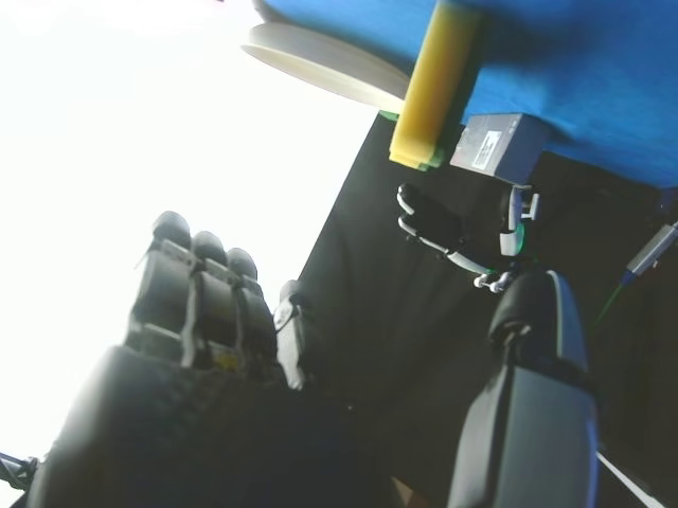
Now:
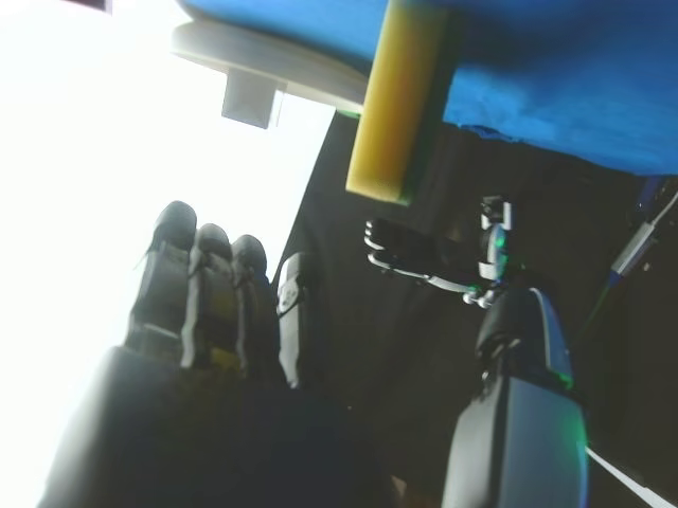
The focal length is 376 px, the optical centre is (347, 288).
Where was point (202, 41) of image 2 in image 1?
[277, 39]
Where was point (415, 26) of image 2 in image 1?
[454, 24]
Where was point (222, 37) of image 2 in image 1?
[294, 36]
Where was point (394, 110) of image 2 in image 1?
[434, 88]
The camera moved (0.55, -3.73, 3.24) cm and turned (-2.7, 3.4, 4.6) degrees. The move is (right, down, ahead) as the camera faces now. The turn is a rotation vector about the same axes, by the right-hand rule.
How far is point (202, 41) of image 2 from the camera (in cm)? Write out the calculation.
Same point in image 1: (277, 39)
Lens distortion: too large to triangulate
Depth ≈ 19.2 cm
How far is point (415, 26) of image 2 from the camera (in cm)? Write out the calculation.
Same point in image 1: (454, 24)
Lens distortion: too large to triangulate
Depth ≈ 11.1 cm
